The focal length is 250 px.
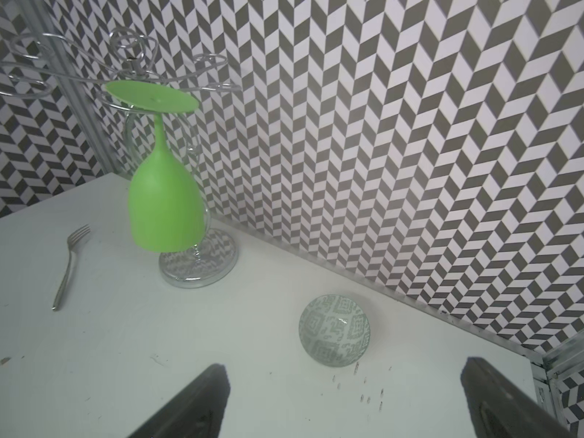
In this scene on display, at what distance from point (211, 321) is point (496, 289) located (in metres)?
0.509

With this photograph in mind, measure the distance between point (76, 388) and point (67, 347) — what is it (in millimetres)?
65

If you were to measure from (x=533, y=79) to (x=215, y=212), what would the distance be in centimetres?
66.9

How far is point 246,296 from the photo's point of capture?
0.476 meters

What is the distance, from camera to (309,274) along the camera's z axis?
20.49 inches

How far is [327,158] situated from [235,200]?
0.279 m

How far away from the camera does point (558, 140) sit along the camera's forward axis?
0.279 metres

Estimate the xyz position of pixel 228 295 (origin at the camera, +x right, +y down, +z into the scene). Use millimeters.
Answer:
(-116, 135, 476)

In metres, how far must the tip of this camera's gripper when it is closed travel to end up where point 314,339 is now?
0.356

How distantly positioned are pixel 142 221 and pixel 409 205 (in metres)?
0.400

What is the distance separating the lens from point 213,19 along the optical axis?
1.427 ft

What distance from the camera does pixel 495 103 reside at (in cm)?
29.7

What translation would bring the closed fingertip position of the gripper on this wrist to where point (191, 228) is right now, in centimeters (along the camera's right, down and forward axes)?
(-15.3, -4.0, 26.5)

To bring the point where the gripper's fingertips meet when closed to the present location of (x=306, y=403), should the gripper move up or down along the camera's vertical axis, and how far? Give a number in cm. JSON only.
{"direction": "down", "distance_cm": 20.4}

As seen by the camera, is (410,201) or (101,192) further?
(101,192)

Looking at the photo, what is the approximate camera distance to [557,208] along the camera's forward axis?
0.308 m

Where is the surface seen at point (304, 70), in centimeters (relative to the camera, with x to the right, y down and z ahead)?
(2.2, -22.2, 39.8)

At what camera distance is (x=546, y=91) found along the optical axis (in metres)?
0.266

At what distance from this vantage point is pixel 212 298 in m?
0.471

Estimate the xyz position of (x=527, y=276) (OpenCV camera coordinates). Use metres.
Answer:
(0.395, 0.089, 0.367)

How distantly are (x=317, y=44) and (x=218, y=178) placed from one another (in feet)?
1.186

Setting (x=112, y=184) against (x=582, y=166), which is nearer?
(x=582, y=166)

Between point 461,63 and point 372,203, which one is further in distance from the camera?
point 372,203

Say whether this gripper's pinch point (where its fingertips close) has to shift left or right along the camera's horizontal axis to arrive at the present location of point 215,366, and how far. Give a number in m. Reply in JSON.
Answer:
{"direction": "left", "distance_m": 0.043}

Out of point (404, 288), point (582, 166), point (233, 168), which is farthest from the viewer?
point (233, 168)

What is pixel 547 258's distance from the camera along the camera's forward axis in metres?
0.343

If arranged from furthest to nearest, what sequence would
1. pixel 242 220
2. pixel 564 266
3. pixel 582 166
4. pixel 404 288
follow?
pixel 242 220
pixel 404 288
pixel 564 266
pixel 582 166
